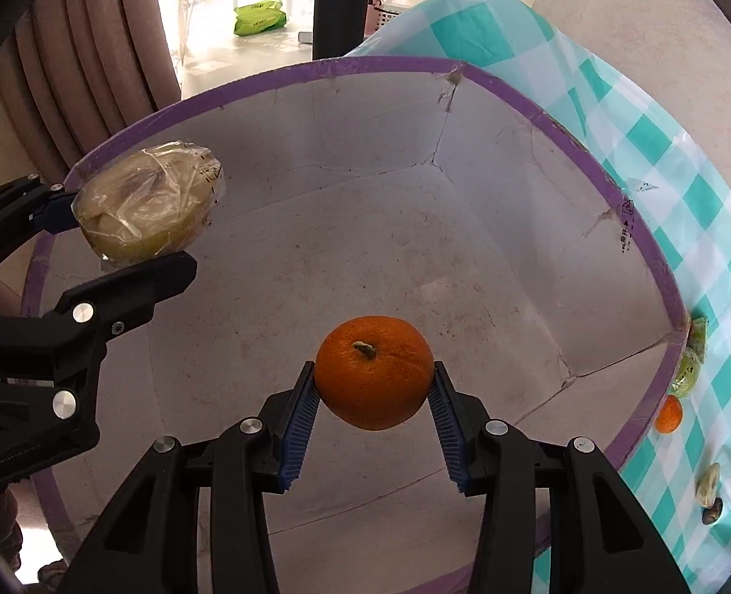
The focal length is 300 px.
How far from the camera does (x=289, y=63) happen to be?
14.41 inches

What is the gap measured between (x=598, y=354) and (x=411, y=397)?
0.16 m

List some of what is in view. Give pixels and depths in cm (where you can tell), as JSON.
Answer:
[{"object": "pomelo", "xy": [148, 207], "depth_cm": 8.1}, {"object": "box floor", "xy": [372, 246], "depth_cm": 23.2}, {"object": "checked tablecloth", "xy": [707, 207]}, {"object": "dark fruit", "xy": [712, 514]}]

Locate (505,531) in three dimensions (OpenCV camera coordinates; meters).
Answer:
(0.027, 0.046, 0.040)

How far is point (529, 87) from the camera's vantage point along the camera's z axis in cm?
19.0

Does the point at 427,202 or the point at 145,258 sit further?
the point at 427,202

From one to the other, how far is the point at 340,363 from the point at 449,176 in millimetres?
232

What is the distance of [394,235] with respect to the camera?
23.7cm

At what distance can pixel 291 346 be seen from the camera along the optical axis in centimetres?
19.5

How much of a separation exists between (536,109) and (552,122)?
0.01 meters

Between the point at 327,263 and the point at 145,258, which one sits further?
the point at 327,263

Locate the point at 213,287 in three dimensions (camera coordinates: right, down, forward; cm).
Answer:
(-11.7, -0.7, 20.9)

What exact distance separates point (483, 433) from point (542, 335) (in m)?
0.17

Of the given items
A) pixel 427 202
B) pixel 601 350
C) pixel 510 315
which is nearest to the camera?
pixel 601 350

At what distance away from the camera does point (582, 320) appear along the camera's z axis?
0.572ft

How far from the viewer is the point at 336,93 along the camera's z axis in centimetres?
18.0

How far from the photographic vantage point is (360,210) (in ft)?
0.81

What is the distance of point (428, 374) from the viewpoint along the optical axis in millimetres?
102
